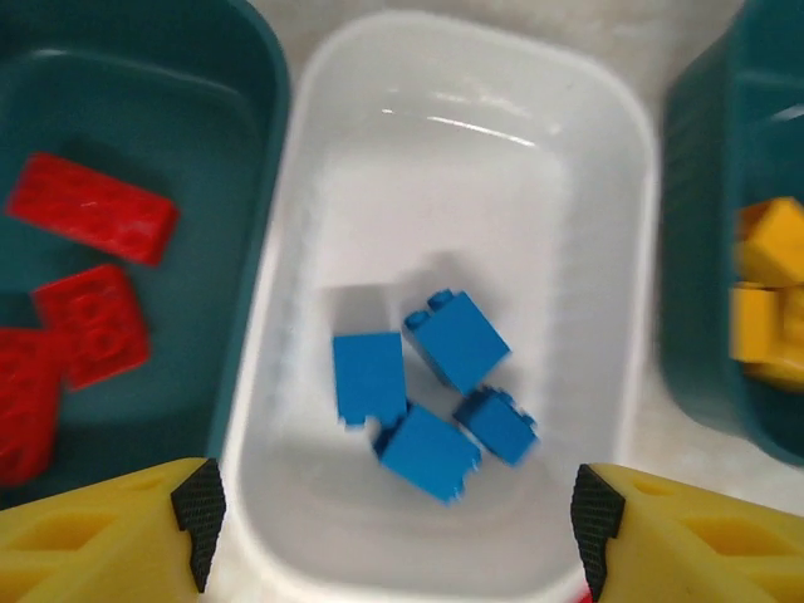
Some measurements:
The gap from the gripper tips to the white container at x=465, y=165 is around 218 millimeters.
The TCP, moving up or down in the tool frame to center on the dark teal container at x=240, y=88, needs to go 62 millimeters up.
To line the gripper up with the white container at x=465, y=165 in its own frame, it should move 38 millimeters to the right and 21 millimeters up.
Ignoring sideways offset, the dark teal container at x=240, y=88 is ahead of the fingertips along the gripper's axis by 204 millimeters.
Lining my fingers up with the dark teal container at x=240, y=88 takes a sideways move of 81 millimeters to the left.
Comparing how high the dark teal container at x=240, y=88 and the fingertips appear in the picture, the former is higher.
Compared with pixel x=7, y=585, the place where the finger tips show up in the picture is higher.
